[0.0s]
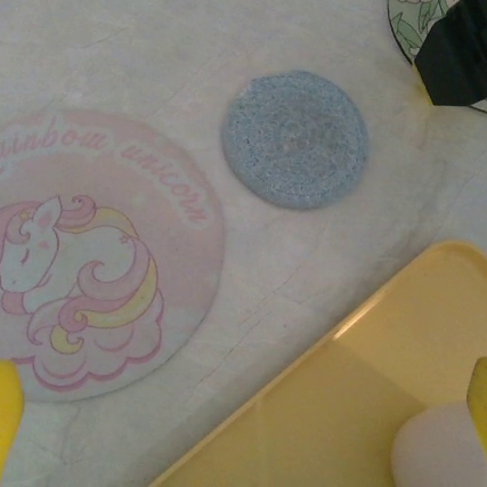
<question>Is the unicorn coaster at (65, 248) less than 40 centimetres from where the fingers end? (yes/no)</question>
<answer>Yes.</answer>
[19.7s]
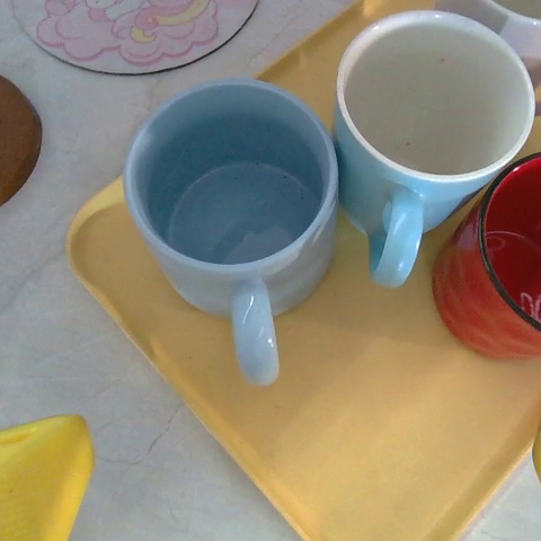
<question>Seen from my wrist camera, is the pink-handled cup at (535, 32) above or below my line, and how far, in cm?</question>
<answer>Should be 8.3 centimetres up.</answer>
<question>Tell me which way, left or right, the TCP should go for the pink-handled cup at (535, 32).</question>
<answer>Should be right.</answer>
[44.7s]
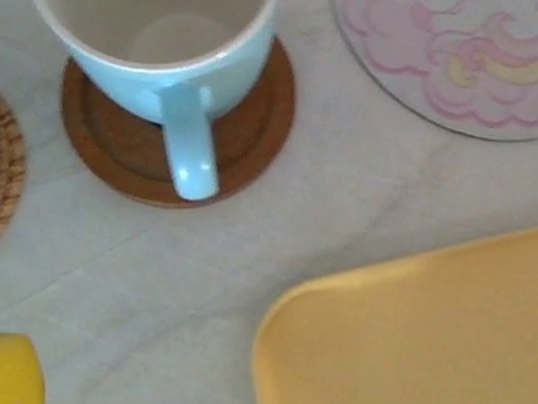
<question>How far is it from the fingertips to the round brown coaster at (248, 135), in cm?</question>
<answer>Looks like 21.6 centimetres.</answer>
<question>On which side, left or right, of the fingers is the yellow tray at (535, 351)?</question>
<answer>Right, that's it.</answer>
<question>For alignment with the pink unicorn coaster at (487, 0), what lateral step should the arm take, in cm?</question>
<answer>Probably 7.7 centimetres right.</answer>
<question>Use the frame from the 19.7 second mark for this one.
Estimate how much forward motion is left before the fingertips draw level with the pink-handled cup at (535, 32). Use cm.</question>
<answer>Something like 15.7 centimetres.</answer>
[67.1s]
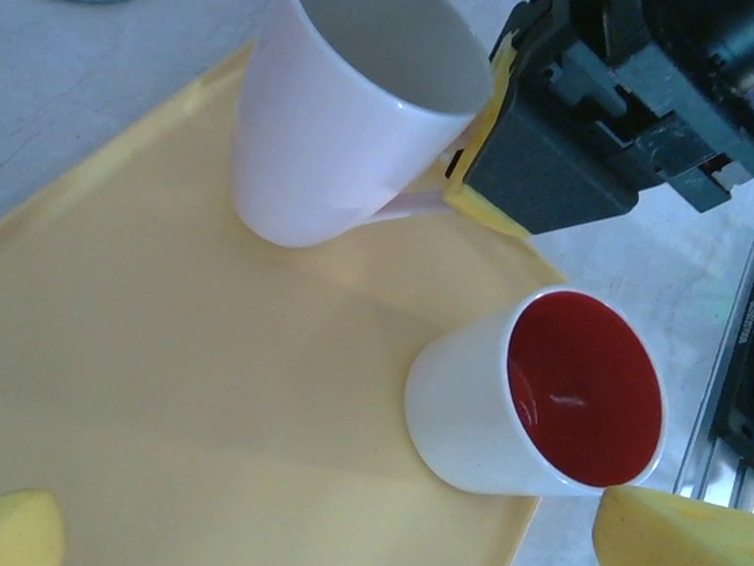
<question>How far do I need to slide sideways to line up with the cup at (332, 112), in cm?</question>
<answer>0.2 centimetres right, roughly.</answer>
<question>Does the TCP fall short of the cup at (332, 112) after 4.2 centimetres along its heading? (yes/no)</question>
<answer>Yes.</answer>
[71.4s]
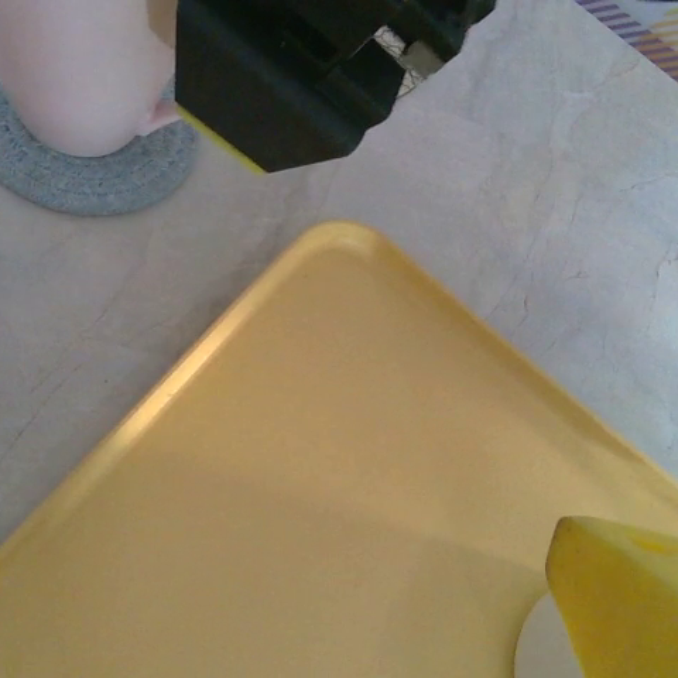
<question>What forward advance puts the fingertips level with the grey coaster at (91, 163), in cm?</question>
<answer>Looks like 19.4 centimetres.</answer>
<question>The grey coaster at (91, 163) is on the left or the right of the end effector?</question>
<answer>I'd say left.</answer>
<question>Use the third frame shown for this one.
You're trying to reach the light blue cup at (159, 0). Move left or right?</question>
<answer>That's left.</answer>
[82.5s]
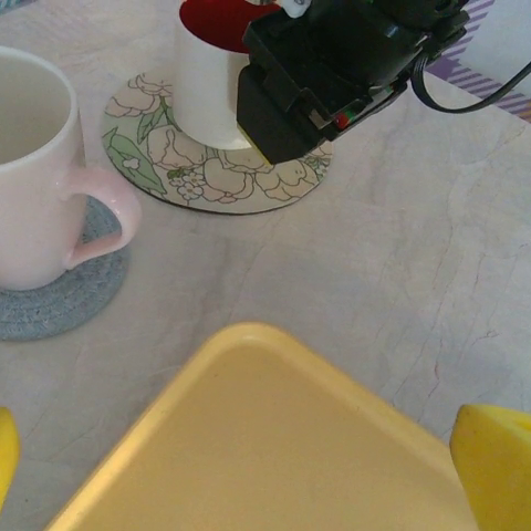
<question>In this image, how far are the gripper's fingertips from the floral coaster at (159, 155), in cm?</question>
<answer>Approximately 25.8 centimetres.</answer>
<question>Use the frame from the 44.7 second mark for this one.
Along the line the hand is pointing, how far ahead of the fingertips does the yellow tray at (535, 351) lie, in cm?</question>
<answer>Roughly 15.3 centimetres ahead of the tips.</answer>
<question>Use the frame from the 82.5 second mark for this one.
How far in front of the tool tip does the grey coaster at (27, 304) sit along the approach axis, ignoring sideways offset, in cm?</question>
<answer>Approx. 13.5 centimetres.</answer>
